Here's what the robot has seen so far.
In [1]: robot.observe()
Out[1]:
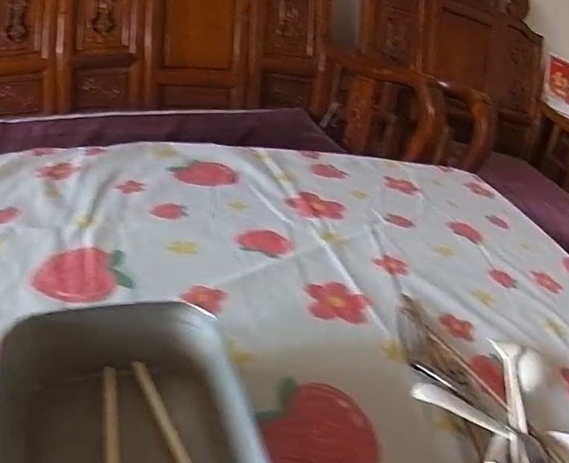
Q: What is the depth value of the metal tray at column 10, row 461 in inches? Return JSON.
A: {"result_in": 7.5}
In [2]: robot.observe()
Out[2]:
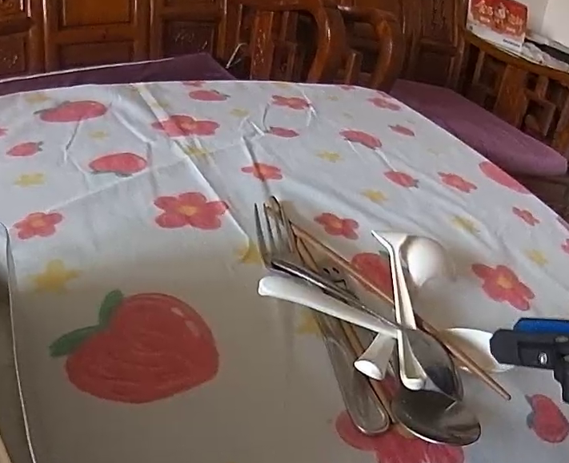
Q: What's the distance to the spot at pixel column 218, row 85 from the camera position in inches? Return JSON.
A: {"result_in": 26.2}
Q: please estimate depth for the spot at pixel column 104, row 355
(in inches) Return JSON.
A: {"result_in": 8.9}
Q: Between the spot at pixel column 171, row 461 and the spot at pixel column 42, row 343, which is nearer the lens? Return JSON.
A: {"result": "spot at pixel column 171, row 461"}
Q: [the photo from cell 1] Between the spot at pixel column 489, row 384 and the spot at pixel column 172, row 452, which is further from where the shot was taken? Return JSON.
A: {"result": "spot at pixel column 489, row 384"}
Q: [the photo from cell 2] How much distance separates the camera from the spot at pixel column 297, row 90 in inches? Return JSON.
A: {"result_in": 27.7}
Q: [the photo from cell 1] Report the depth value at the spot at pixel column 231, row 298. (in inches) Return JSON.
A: {"result_in": 15.0}
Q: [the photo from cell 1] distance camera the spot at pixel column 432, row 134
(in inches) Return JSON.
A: {"result_in": 34.0}
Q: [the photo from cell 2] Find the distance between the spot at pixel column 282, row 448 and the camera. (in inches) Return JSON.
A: {"result_in": 7.9}
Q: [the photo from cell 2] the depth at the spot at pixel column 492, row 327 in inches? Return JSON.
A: {"result_in": 12.2}
